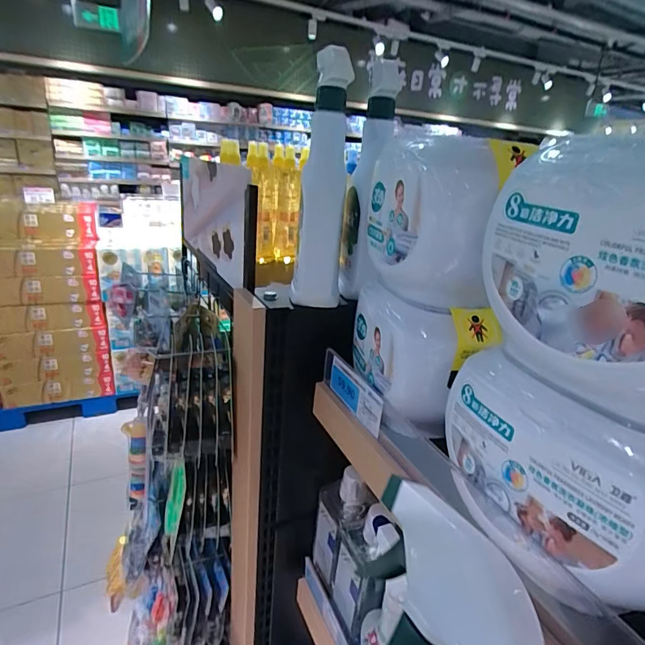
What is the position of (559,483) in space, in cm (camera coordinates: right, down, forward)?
(12.7, 8.6, 23.5)

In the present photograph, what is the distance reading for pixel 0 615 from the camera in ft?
5.264

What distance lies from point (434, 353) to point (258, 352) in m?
0.262

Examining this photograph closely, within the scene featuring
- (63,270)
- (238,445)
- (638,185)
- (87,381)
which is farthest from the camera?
(87,381)

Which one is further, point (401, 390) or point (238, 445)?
point (238, 445)

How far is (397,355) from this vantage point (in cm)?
37.4

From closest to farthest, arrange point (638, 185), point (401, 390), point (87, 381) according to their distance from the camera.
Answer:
1. point (638, 185)
2. point (401, 390)
3. point (87, 381)

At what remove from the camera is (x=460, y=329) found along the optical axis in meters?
0.342

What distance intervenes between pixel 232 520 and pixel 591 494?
0.551m

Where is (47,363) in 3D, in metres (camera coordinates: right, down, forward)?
(-1.551, 0.230, 2.464)

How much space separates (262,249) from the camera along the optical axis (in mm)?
870

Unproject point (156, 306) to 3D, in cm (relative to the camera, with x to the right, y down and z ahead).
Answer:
(-29.4, -2.8, 77.6)

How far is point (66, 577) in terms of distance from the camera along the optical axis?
174.4cm

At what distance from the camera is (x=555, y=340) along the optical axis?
22.7 cm

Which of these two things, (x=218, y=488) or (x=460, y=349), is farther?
(x=218, y=488)

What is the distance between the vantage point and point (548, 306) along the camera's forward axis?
0.231m

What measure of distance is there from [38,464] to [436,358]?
2546 millimetres

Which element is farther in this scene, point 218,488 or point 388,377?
point 218,488

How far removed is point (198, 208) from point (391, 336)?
1.455ft

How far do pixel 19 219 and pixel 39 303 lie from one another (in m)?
0.438

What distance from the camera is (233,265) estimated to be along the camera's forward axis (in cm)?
57.7

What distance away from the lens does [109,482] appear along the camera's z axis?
227.6 cm

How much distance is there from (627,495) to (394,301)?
0.221 metres
